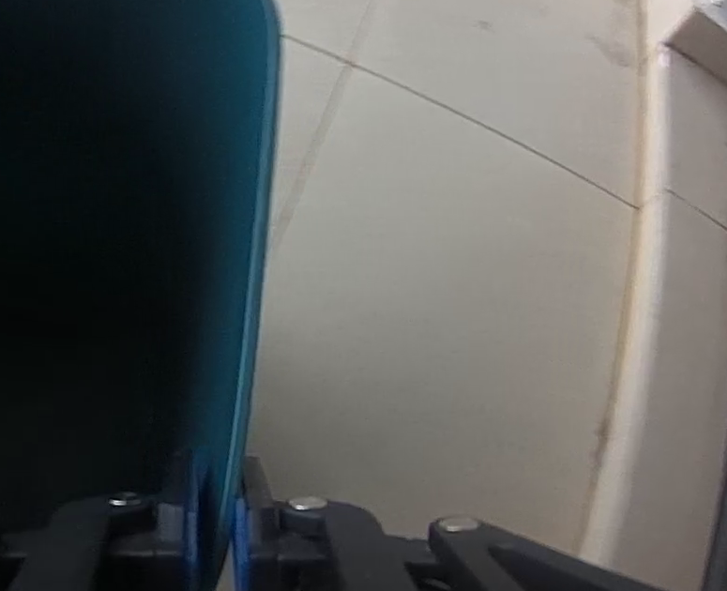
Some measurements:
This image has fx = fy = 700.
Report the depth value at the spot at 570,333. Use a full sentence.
Along the camera's viewing axis, the spot at 570,333 is 50.6 cm out.
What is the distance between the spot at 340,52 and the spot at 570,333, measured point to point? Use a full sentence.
The distance of the spot at 340,52 from the spot at 570,333 is about 27.9 cm.
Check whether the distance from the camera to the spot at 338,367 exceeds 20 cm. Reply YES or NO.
YES.
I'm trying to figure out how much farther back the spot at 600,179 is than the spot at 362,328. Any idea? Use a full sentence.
The spot at 600,179 is more remote from the camera than the spot at 362,328 by 11.1 cm.
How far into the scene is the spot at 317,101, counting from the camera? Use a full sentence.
The distance from the camera to the spot at 317,101 is 50.8 cm.
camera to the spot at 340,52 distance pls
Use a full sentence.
The spot at 340,52 sits 53.0 cm from the camera.
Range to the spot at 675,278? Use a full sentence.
The range from the camera to the spot at 675,278 is 50.9 cm.
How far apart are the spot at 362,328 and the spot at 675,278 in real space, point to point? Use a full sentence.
The real-world distance between the spot at 362,328 and the spot at 675,278 is approximately 25.6 cm.
